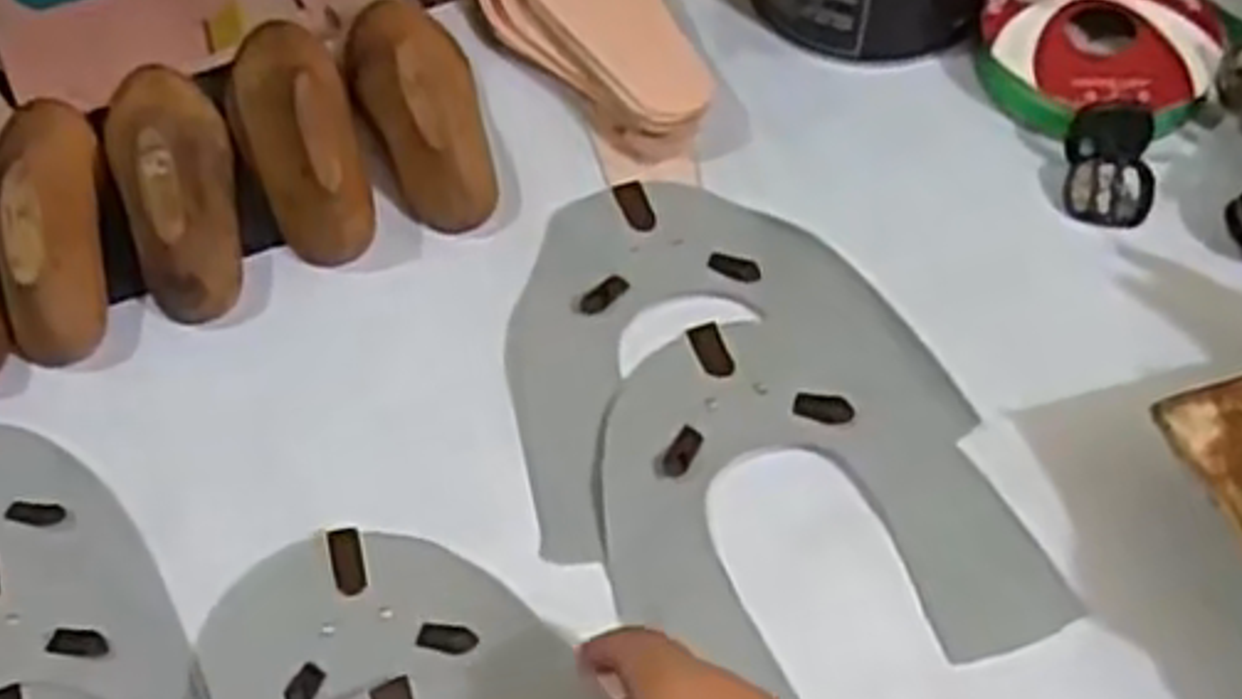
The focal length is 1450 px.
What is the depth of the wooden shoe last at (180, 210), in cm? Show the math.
Endpoints: (147, 65), (210, 320)
Actual size ≈ 11.1 cm
Size in pixels = √((210 − 147)² + (320 − 65)²) = 263 px
Depth = focal length × actual size / size in pixels = 1450 × 11.1 / 263 = 61.2 cm
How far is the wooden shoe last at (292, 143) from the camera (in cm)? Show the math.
Endpoints: (262, 23), (343, 265)
Actual size ≈ 10.9 cm
Size in pixels = √((343 − 262)² + (265 − 23)²) = 255 px
Depth = focal length × actual size / size in pixels = 1450 × 10.9 / 255 = 62.0 cm
